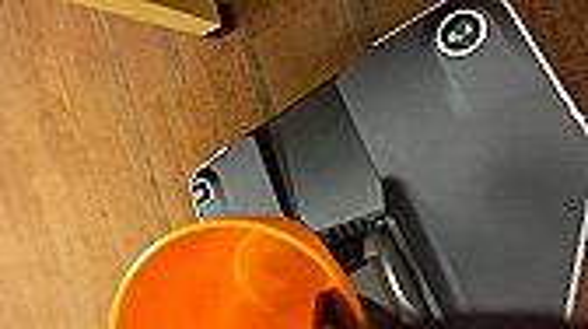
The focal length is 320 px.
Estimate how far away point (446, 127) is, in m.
0.41
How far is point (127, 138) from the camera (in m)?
1.25
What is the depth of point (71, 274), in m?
1.68
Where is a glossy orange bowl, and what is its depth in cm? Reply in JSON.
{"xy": [236, 278], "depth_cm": 16.7}
